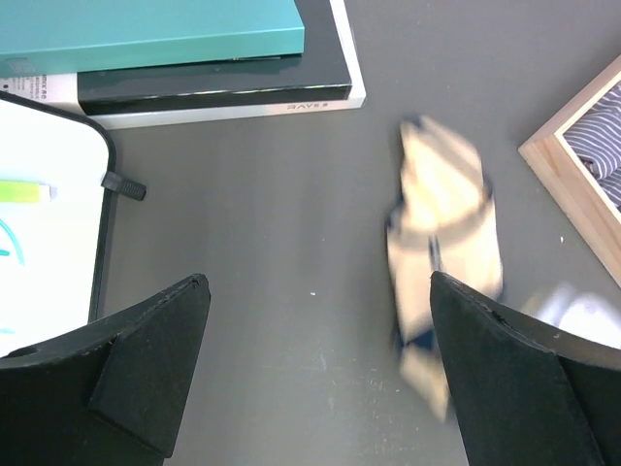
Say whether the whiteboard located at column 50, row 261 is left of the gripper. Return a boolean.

True

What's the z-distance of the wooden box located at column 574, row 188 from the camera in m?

0.376 m

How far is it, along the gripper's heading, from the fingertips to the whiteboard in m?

0.070 m

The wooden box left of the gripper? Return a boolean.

False

